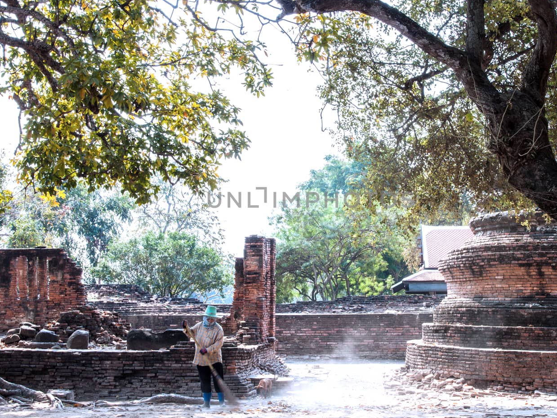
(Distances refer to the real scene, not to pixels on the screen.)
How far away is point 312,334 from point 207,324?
1115cm

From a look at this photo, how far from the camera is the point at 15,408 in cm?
796

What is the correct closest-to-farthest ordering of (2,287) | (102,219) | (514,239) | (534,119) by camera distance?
(534,119), (514,239), (2,287), (102,219)

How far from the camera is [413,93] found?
30.9ft

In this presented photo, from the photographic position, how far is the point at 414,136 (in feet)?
33.0

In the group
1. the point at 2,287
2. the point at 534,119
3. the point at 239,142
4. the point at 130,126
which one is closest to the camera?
the point at 534,119

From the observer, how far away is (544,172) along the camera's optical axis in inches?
219

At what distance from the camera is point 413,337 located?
18778mm

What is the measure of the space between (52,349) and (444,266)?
7.54 metres

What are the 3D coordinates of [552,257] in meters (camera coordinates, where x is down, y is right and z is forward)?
(0.87, 4.92, 11.54)

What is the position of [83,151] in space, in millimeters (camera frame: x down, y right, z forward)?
(-711, -2415, 8245)

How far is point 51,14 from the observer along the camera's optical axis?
31.0ft

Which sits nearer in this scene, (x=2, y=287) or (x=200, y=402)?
(x=200, y=402)

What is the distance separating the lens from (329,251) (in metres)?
30.8

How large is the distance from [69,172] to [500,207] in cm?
629

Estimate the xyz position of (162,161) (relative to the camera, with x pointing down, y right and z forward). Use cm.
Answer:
(-64, -156, 884)

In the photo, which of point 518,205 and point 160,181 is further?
point 160,181

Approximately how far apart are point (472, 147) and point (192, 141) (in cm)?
417

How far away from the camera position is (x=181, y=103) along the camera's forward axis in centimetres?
968

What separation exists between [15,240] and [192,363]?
18.4m

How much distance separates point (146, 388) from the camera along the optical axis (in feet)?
33.7

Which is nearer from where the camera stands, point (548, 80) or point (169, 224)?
point (548, 80)

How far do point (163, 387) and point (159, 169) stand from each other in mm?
3595
